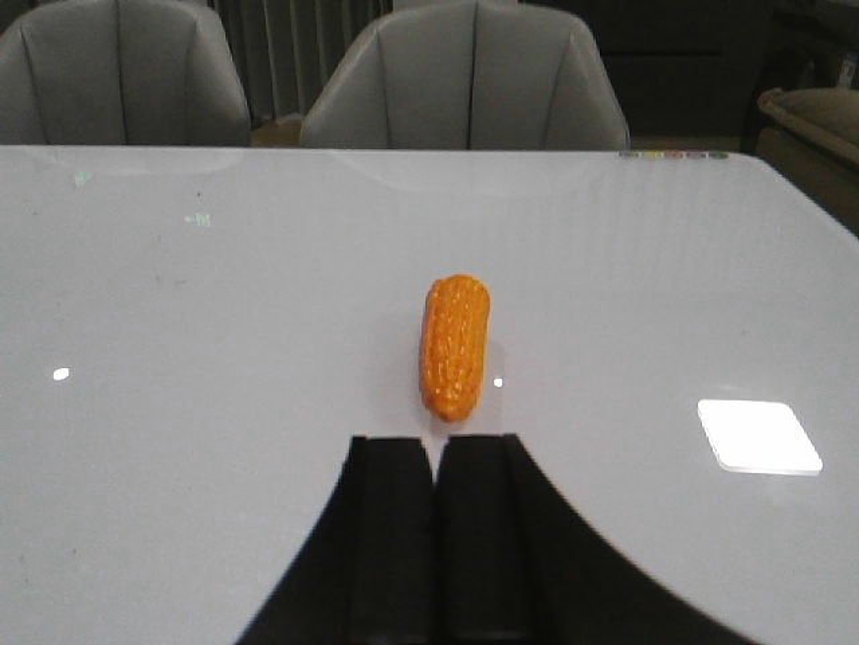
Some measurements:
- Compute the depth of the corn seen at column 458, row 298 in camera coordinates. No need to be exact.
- around 17 in
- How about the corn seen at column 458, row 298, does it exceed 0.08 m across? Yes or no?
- no
